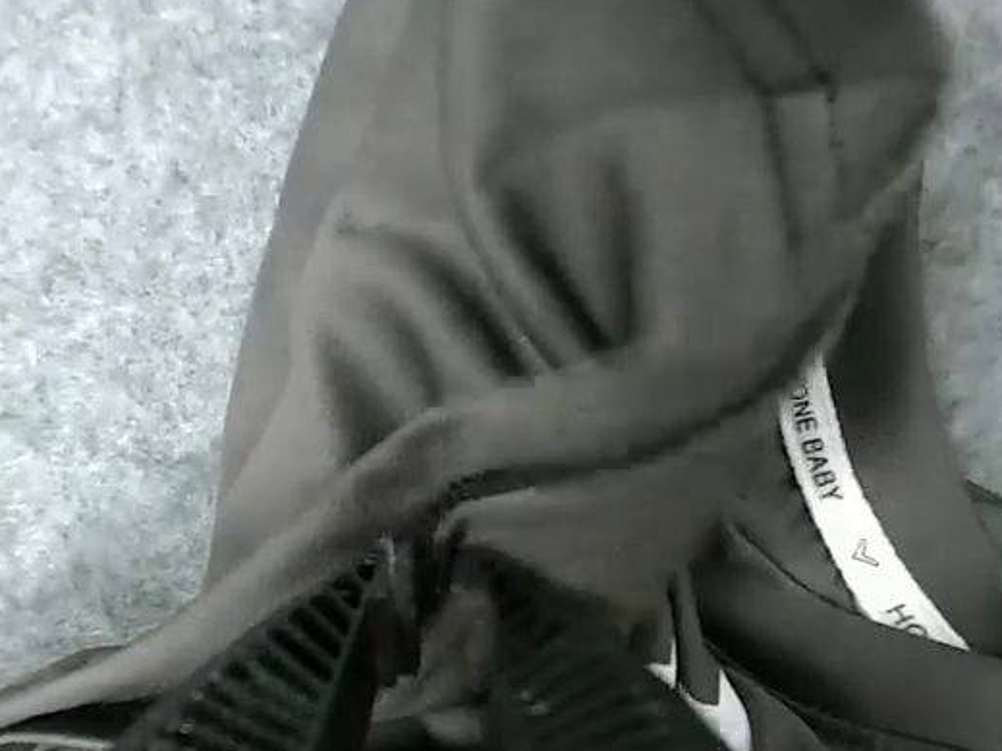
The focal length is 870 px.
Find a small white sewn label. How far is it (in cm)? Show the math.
Location: (873, 572)
Opposite edges: (792, 392), (917, 636)
Apparent span = sqrt((917 - 792)^2 + (636 - 392)^2) = 274 px
Actual span ≈ 4.9 cm
Depth = focal length * actual span / apparent span = 870 * 4.9 / 274 = 15.6 cm
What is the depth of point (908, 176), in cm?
15.5
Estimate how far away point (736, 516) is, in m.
0.16
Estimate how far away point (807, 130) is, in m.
0.15
